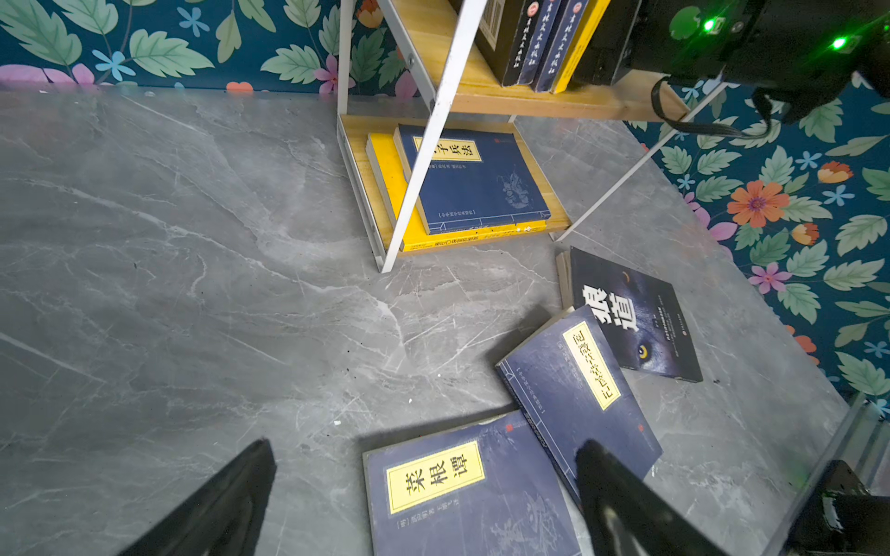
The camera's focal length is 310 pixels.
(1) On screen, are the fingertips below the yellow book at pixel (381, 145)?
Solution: yes
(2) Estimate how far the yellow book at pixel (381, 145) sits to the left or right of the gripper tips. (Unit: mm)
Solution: 57 millimeters left
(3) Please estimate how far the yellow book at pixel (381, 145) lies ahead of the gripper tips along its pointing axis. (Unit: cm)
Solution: 32.9 centimeters
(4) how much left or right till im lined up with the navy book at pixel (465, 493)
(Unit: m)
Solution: 0.031 meters right
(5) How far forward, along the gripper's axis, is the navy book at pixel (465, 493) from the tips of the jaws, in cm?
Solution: 10.1 centimeters
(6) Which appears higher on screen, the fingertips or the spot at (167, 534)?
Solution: the fingertips
